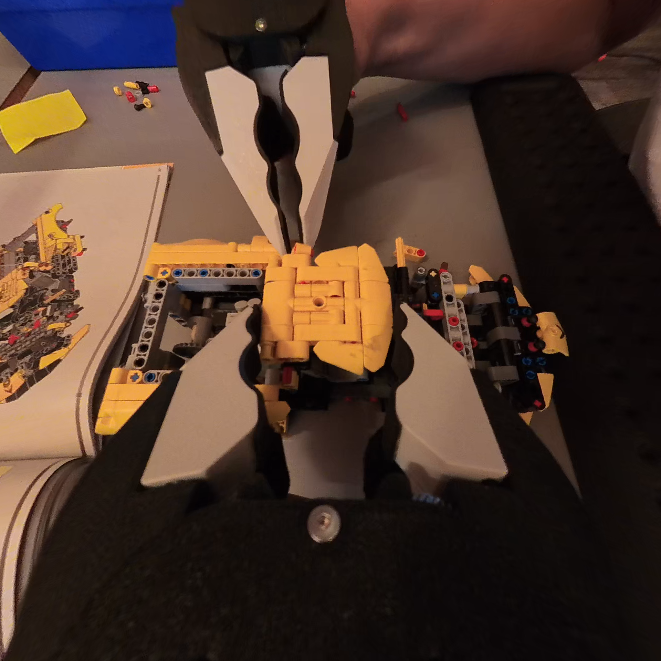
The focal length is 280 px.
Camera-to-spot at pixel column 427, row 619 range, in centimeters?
4.0
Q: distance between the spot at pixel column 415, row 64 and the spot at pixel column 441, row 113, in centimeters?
5.6
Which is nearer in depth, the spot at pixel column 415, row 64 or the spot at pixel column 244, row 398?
spot at pixel column 244, row 398
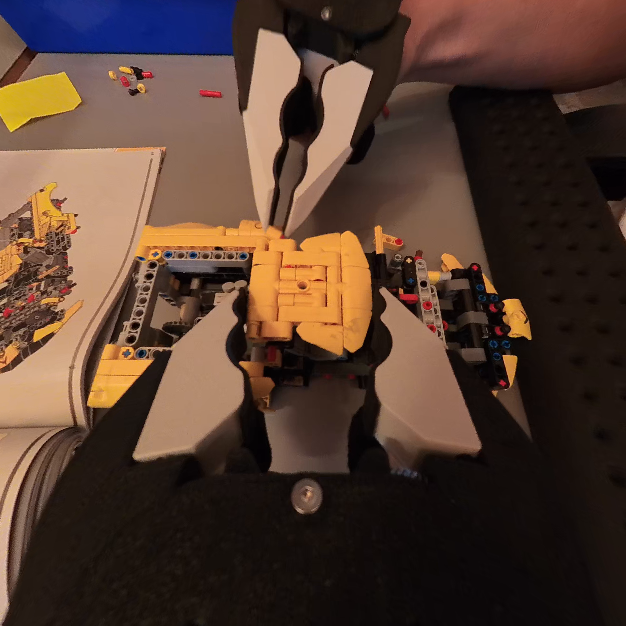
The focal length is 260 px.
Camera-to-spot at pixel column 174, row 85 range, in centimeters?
30.3
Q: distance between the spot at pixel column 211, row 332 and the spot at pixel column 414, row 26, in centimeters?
28.5
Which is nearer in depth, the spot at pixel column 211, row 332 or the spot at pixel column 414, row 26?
spot at pixel column 211, row 332
